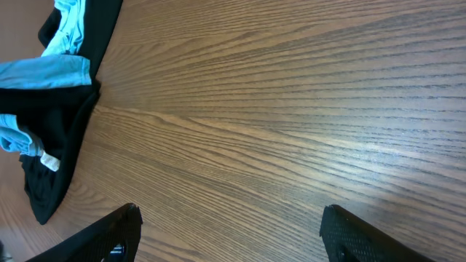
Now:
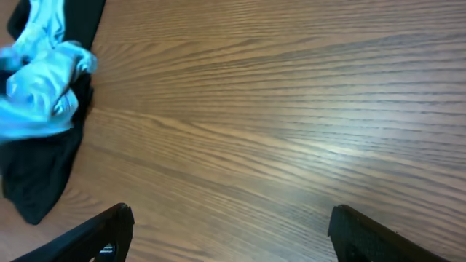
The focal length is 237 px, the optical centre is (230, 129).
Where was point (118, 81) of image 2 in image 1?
[126, 81]
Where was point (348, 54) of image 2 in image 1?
[346, 40]
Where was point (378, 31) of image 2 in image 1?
[380, 13]
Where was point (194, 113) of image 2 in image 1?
[193, 109]
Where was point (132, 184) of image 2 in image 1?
[133, 181]
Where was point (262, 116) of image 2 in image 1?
[257, 108]
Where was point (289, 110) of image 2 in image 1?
[284, 101]
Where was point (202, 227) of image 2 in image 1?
[194, 225]
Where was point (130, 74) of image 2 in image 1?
[137, 74]
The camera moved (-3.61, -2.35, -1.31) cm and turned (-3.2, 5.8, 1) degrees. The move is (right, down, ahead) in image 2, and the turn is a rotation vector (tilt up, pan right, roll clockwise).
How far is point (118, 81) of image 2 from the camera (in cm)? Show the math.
Match in image 1: (126, 81)
Lens distortion: small
With the camera's turn undone = (126, 81) rotated by (3.2, -5.8, -1) degrees = (93, 66)
Parallax in x = 93 - 118 = -25 px
Pixels from centre = 93 - 230 = -137 px
Depth = (focal length * move right - pixels from centre * move ahead) / parallax = (237 * (-3.61) - (-137) * (-1.31)) / (-25) = (-855.57 - 179.47) / (-25) = -1035.04 / (-25) = 41.4 cm
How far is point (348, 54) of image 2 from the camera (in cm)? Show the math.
Match in image 1: (346, 40)
Lens distortion: small
With the camera's turn undone = (346, 40) rotated by (3.2, -5.8, -1) degrees = (318, 27)
Parallax in x = 318 - 348 = -30 px
Pixels from centre = 318 - 230 = 88 px
Depth = (focal length * move right - pixels from centre * move ahead) / parallax = (237 * (-3.61) - 88 * (-1.31)) / (-30) = (-855.57 - (-115.28)) / (-30) = -740.29 / (-30) = 24.7 cm
